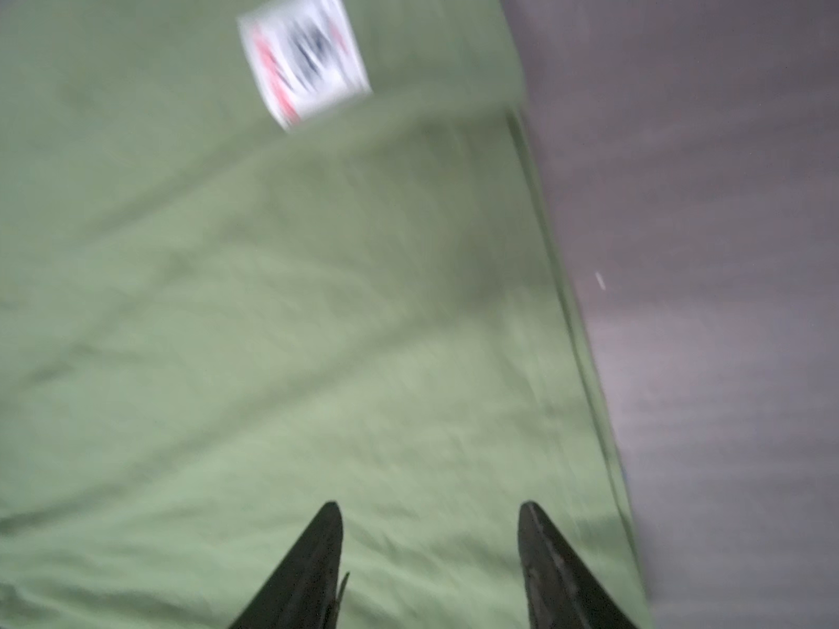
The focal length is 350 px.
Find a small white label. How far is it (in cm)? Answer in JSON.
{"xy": [299, 40], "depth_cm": 13.7}
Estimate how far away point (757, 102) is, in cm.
11.9
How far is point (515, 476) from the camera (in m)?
0.166
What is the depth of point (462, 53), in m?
0.130
